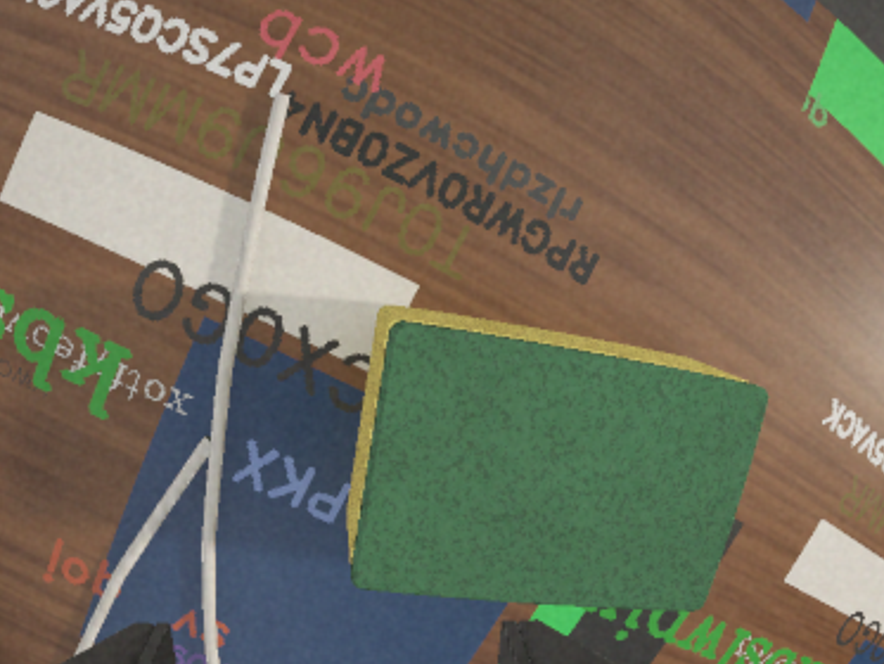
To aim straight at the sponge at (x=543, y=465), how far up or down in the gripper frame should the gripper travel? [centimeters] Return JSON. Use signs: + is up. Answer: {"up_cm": 1.1}
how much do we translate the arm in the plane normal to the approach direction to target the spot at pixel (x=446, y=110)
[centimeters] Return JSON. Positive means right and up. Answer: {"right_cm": 2.6, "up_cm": 9.2}
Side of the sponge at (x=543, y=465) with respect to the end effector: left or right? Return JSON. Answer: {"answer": "right"}
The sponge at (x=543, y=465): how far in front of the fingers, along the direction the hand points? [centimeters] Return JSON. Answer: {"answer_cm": 4.9}
